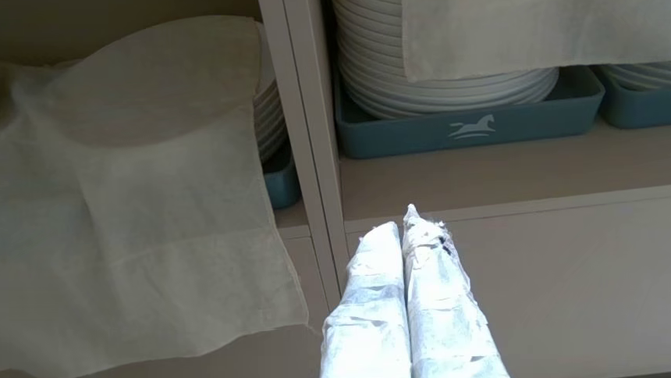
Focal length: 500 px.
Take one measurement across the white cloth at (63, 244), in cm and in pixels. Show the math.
Physical span ~ 33.6 cm
Opposite edges: (32, 67), (87, 374)
Span in the image = sqrt((87 - 32)**2 + (374 - 67)**2) = 312 px
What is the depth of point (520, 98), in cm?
47.5
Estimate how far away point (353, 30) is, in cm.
46.9
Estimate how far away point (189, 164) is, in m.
0.428
